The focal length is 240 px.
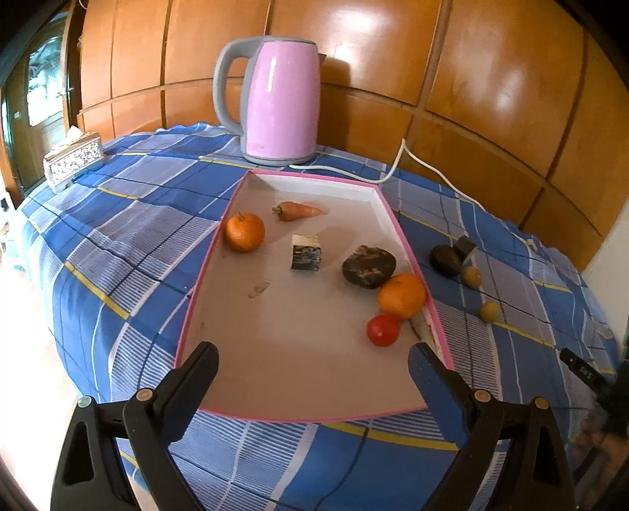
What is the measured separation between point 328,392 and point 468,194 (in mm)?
561

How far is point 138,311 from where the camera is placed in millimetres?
166

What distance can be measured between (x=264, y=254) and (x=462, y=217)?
15.17 inches

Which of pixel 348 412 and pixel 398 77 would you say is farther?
pixel 398 77

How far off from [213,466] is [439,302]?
0.26 m

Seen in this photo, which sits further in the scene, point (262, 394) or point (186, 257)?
point (186, 257)

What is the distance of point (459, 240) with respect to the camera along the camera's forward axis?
0.934 feet

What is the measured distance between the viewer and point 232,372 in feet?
0.49

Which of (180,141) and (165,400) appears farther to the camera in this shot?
(180,141)

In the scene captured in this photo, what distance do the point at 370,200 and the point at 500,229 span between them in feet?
0.97

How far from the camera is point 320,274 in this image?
0.738ft

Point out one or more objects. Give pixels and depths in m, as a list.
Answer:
- carrot (297, 211): 0.271 m
- shallow pink-rimmed cardboard tray (220, 251): 0.214 m
- dark cube (306, 251): 0.203 m
- small red tomato (382, 330): 0.169 m
- dark lumpy fruit (368, 266): 0.195 m

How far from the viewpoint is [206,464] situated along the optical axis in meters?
0.12

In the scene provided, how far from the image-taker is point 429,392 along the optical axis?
0.08m

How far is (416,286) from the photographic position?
0.607 feet

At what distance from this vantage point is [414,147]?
18.05 inches

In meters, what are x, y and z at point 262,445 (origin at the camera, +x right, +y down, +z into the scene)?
(-0.033, 0.113, 0.128)

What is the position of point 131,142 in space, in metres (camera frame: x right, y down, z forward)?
(-0.550, -0.401, 0.499)
